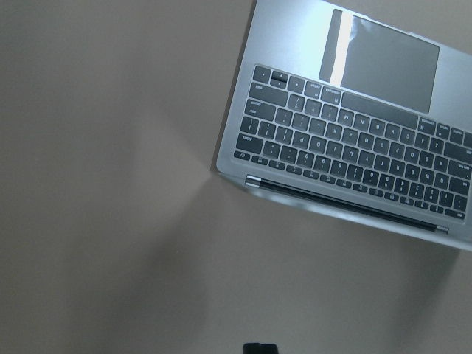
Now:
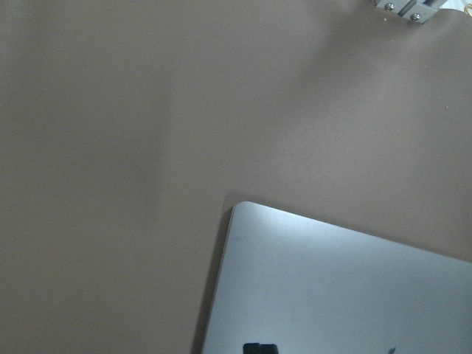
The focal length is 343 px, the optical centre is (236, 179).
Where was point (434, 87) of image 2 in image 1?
out of view
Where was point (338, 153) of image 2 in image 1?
out of view
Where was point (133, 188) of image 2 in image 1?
out of view
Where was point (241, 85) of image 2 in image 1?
out of view
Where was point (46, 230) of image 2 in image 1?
out of view
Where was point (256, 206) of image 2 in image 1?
out of view
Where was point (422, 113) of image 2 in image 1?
out of view
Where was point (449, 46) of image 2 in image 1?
out of view
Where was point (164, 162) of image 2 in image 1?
out of view
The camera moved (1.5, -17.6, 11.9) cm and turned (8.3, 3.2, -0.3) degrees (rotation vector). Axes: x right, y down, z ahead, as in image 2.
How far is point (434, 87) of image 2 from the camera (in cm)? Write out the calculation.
Same point in image 1: out of view, so can't triangulate
Estimated depth ~ 36.1 cm
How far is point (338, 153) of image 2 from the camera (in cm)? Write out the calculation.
Same point in image 1: out of view, so can't triangulate
Estimated depth ~ 31.8 cm
